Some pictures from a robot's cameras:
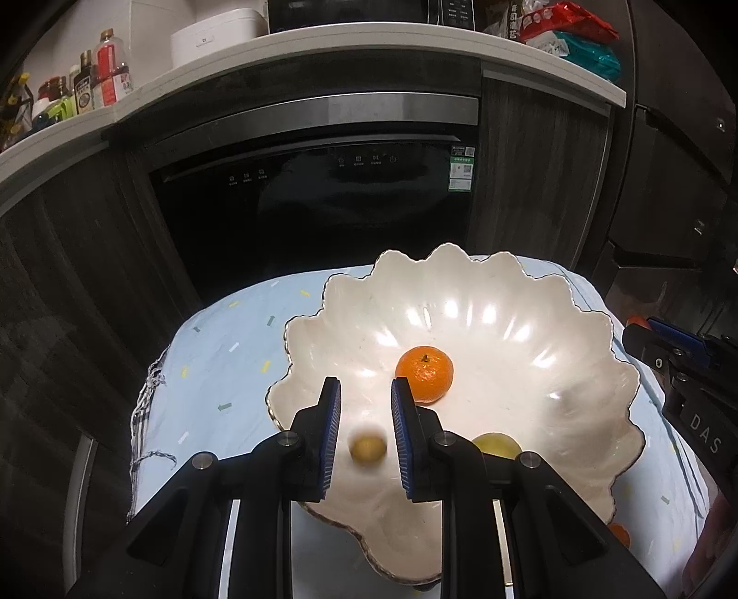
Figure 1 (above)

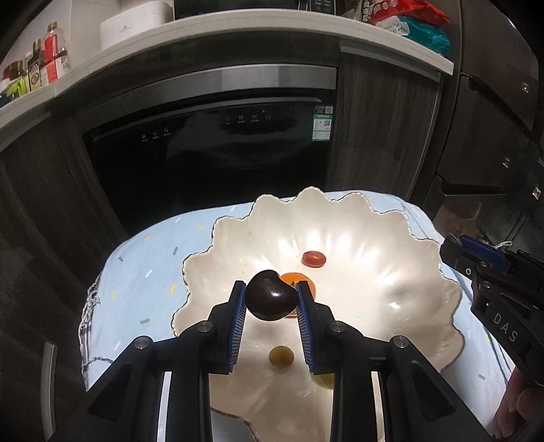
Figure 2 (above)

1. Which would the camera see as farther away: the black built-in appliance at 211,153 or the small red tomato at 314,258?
I'd go with the black built-in appliance.
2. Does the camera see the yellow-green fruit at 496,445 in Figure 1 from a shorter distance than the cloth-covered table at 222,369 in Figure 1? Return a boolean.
true
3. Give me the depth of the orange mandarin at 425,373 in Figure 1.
It's roughly 20.4 cm from the lens.
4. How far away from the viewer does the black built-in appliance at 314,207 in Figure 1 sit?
I'd say 45.7 cm.
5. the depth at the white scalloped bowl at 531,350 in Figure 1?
That's 24.0 cm.
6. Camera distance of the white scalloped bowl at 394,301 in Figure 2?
Depth: 20.8 cm.
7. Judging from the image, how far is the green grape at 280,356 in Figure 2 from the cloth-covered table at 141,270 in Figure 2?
The distance is about 21.9 cm.
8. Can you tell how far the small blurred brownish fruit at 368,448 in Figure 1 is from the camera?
18.2 cm.
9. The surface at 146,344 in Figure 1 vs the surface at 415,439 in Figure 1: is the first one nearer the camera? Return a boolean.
false
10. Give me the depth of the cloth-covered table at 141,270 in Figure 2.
That's 25.4 cm.
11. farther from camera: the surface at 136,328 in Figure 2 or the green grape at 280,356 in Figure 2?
The surface at 136,328 in Figure 2 is farther.
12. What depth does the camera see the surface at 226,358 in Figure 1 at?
Close to 26.7 cm.
